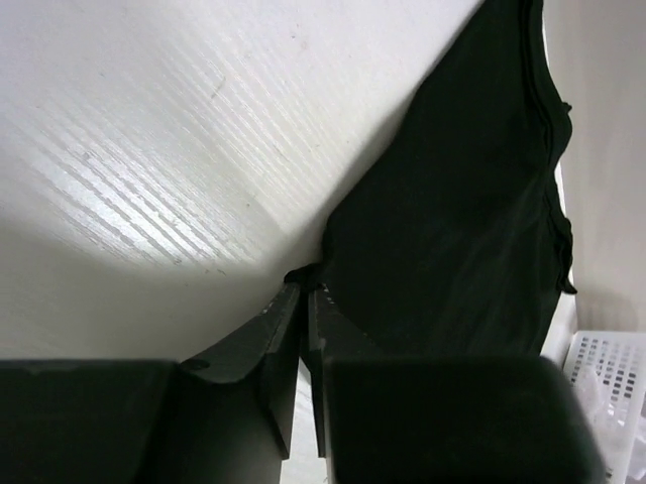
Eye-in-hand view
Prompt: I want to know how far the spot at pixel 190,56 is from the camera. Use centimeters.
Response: 10.3 cm

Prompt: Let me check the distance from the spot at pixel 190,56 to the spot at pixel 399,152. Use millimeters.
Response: 109 mm

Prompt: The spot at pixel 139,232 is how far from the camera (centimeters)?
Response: 10.2 cm

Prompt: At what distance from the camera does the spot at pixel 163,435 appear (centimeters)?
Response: 3.5 cm

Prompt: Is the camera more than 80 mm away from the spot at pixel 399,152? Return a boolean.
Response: true

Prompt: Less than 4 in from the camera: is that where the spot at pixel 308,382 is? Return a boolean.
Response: false

